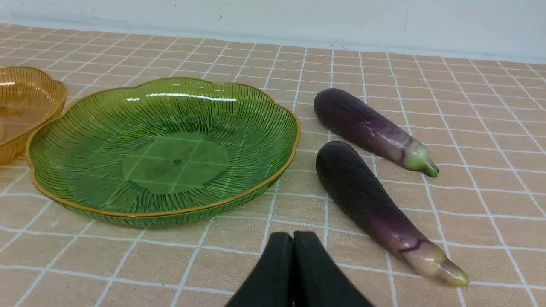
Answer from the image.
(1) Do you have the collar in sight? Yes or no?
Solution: no
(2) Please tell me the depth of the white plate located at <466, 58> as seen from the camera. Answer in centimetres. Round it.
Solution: There isn't a white plate in this view.
(3) Find a green plate. Give the pixel, then the depth in centimetres.
Solution: <256, 128>, 43 cm
(4) Guess how far pixel <13, 161> is from the lens. Answer in centimetres. Round it.
Solution: approximately 39 cm
